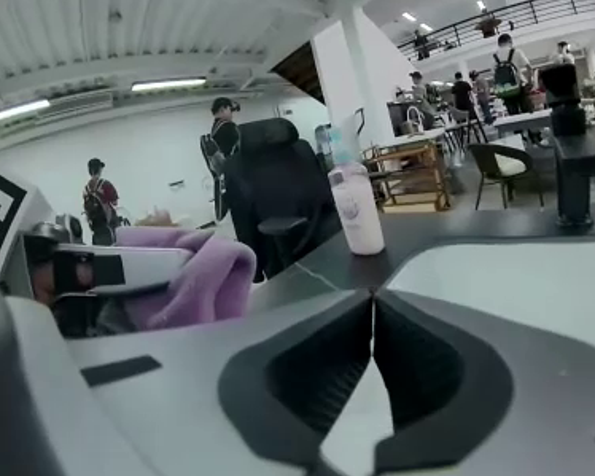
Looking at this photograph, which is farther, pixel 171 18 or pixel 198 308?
pixel 171 18

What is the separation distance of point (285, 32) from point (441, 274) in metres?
4.223

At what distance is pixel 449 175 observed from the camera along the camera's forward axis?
227.9 centimetres

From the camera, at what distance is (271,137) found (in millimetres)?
1206

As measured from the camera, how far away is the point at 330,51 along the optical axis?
10.018ft

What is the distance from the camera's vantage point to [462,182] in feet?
7.243

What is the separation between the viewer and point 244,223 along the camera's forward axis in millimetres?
1140

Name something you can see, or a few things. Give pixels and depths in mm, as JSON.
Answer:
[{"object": "dispenser", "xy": [355, 207], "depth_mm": 332}]

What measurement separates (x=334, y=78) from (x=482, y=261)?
151.83 inches

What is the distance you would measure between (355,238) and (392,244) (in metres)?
0.071

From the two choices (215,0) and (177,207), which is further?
(177,207)

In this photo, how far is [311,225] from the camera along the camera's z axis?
127.8cm

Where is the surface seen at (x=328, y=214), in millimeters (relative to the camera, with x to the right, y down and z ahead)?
(169, -129, 1343)

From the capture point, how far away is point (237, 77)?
13.771 ft

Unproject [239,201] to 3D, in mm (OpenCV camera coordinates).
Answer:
(-264, -157, 1113)

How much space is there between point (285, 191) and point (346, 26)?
267.4 cm

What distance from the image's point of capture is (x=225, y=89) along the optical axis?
4461 millimetres

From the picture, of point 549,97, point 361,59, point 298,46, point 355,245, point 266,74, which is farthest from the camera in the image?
point 266,74
